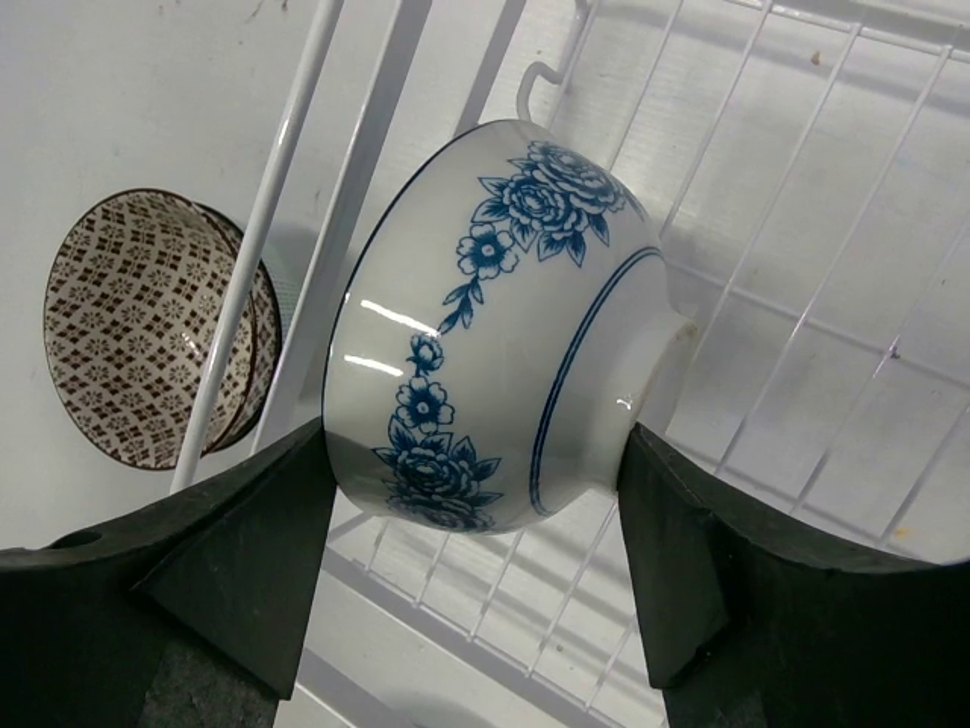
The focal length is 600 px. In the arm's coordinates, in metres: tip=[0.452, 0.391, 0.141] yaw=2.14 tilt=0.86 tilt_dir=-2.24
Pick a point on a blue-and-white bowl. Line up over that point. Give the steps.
Blue-and-white bowl: at (485, 334)
Going straight down, the gripper lands at: (475, 434)
Gap right in the picture ≈ 0.014 m
Gap up in the picture ≈ 0.026 m
Picture right, in the arm's axes = (cos(yaw), sin(yaw)) = (cos(2.14), sin(2.14)) = (-0.539, 0.842)
Picture up, in the arm's axes = (-sin(yaw), cos(yaw)) = (-0.842, -0.539)
Move = gap right × picture right + gap up × picture up = 0.014 × (-0.539, 0.842) + 0.026 × (-0.842, -0.539) = (-0.029, -0.002) m
Goal = tip + move = (0.452, 0.391) + (-0.029, -0.002) = (0.423, 0.389) m
Length of the move = √((-0.029)² + (-0.002)²) = 0.029 m
Lined up already (within 0.02 m)? 0.029 ≥ 0.02, so no
